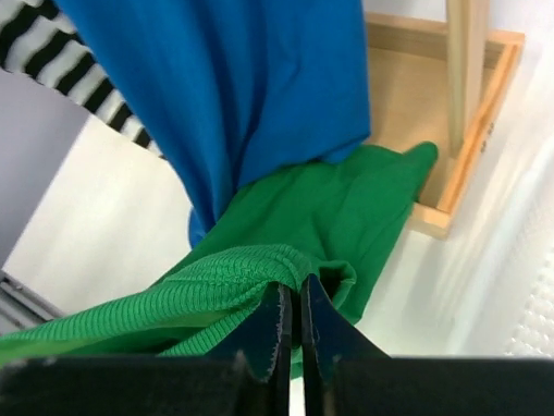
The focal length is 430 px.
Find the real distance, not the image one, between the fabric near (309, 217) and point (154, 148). 24.7 cm
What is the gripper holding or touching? The gripper is touching a piece of green ribbed fabric.
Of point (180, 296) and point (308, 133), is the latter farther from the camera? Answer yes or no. yes
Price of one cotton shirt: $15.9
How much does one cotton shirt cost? One cotton shirt costs $15.9.
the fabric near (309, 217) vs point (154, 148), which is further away The farther one is point (154, 148).
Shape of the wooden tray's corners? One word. Square
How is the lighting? The scene is brightly lit, with the white surface looking very pale.
